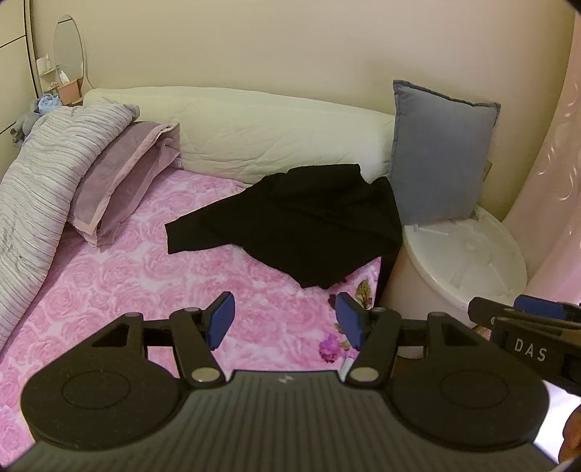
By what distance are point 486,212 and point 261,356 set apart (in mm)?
896

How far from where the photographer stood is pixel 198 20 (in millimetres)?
685

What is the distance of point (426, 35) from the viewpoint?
549mm

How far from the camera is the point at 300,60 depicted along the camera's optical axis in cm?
72.6

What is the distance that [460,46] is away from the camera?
0.53m

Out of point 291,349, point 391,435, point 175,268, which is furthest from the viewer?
point 175,268

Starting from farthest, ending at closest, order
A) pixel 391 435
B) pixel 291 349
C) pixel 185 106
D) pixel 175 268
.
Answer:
pixel 185 106, pixel 175 268, pixel 291 349, pixel 391 435

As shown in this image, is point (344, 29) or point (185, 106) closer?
point (344, 29)

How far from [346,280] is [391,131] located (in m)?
0.45

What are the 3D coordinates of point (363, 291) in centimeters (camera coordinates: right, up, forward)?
(18.8, -13.1, 63.4)

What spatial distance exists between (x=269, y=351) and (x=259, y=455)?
523mm

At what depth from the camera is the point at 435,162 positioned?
2.171ft

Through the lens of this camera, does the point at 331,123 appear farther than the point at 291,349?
Yes

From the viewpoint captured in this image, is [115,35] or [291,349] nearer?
[291,349]

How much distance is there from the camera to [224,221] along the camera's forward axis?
0.76 meters

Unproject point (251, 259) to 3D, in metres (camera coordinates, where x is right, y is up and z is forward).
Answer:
(-0.090, -0.056, 0.692)

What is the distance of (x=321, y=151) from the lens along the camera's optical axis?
75.3 centimetres

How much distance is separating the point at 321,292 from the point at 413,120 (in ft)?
1.64

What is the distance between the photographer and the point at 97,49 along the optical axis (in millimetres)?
809

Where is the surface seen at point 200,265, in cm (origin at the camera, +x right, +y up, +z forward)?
(-22.3, -7.2, 68.2)

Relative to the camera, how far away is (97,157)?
68.8cm

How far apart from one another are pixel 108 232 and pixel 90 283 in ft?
0.56

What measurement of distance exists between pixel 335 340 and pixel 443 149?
22.76 inches
